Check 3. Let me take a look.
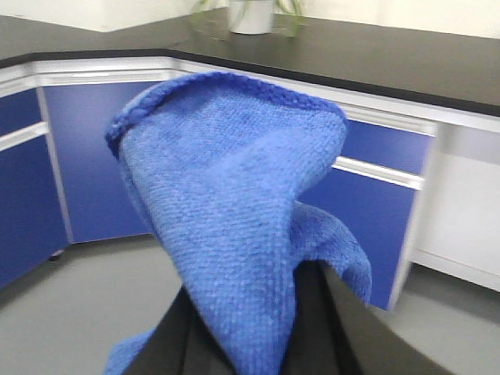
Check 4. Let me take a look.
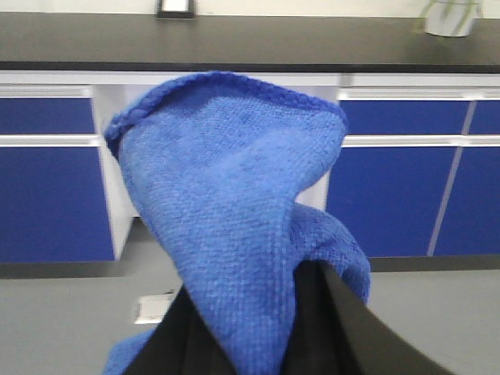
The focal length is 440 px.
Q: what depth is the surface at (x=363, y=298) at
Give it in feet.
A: 0.4 ft.
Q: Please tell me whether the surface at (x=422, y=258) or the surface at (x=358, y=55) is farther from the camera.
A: The surface at (x=422, y=258).
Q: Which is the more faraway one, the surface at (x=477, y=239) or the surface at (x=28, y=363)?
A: The surface at (x=477, y=239).
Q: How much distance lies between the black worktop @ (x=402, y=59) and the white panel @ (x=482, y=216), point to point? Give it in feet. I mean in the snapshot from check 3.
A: 1.9 ft.
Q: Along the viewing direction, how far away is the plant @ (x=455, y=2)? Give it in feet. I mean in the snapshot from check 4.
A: 4.6 ft.
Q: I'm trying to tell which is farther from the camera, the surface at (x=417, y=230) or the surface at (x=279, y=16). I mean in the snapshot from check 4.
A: The surface at (x=279, y=16).
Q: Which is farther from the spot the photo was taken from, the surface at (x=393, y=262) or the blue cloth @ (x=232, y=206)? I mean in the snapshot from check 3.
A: The surface at (x=393, y=262).
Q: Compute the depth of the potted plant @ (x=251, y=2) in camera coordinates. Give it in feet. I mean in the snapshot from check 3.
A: 4.5 ft.
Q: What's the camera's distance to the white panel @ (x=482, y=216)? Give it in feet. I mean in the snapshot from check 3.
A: 4.6 ft.
